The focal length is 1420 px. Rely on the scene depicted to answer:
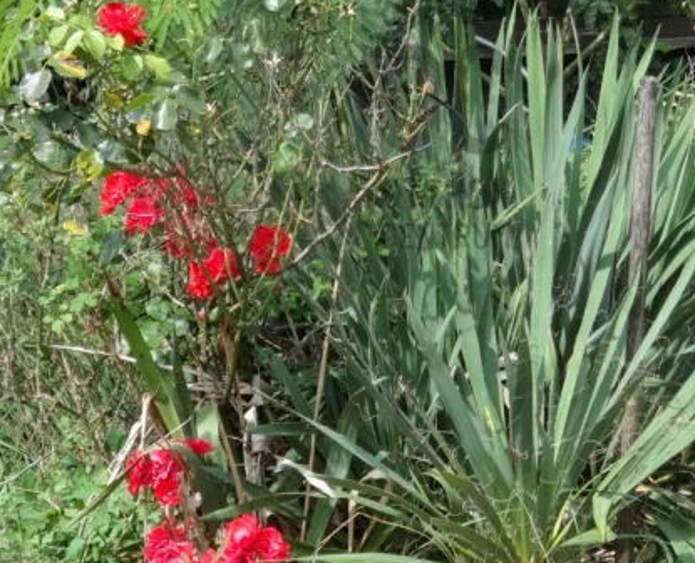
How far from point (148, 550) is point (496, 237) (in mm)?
912

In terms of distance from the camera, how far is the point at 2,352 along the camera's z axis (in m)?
3.23

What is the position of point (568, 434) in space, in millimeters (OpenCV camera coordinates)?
(377, 259, 2442)

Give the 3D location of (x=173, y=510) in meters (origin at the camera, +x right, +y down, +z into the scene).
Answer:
(-0.29, 0.38, 2.50)

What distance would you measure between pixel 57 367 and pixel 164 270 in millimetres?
848

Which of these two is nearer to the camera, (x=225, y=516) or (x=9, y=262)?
(x=225, y=516)

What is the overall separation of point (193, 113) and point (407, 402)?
2.42 feet

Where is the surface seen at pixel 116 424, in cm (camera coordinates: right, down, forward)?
(-47, 29, 302)

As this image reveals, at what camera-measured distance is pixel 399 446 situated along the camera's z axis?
100 inches

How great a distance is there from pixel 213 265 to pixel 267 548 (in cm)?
46

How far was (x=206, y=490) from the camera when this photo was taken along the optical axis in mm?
2535

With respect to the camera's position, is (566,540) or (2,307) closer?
(566,540)

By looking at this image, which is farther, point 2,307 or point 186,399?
point 2,307

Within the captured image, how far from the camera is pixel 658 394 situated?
263 cm

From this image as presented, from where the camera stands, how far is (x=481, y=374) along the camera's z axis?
2437 mm

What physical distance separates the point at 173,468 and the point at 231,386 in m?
0.18

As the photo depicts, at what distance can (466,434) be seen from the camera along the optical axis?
2349 mm

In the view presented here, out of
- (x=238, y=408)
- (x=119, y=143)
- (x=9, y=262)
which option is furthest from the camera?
(x=9, y=262)

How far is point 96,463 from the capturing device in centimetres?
301

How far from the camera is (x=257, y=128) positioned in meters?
2.54

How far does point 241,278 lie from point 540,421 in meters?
0.56

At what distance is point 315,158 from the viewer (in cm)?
246

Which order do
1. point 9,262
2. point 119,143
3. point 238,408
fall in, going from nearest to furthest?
point 119,143 → point 238,408 → point 9,262
